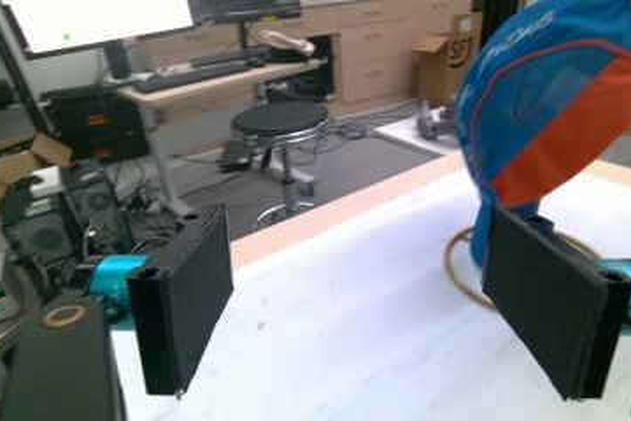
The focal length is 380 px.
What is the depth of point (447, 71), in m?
2.730
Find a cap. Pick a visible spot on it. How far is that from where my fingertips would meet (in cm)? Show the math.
Where the fingertips would meet: pixel (353, 235), depth ≈ 11.4 cm
Cap: pixel (563, 113), depth ≈ 24.3 cm
Forward = object depth - fingertip depth = 24.3 - 11.4 = 12.9 cm
Right of the fingertips ≈ 14.6 cm
Down from the fingertips ≈ -7.0 cm
Straight-line distance = √(forward² + right² + down²) = √(12.9² + 14.6² + (-7.0)²) = 20.7 cm
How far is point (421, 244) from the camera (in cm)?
44.5
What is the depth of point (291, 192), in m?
1.345
